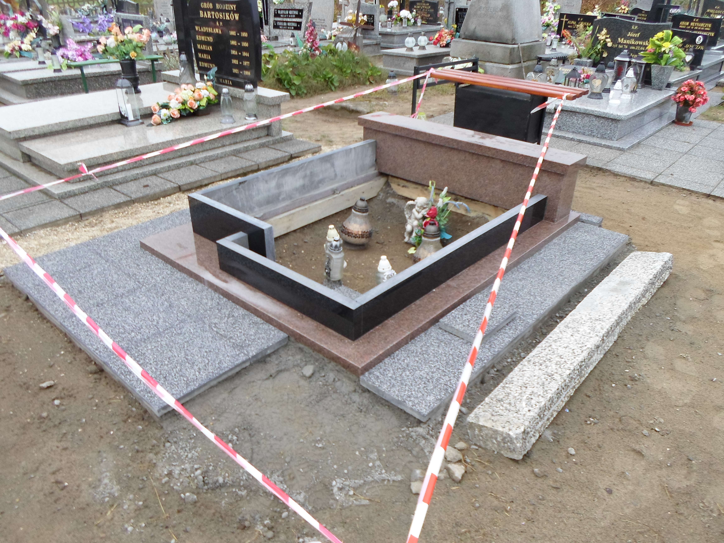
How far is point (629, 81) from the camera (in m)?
5.605
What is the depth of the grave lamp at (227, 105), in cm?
455.5
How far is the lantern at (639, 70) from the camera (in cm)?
618.5
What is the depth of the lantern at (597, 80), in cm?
539.6
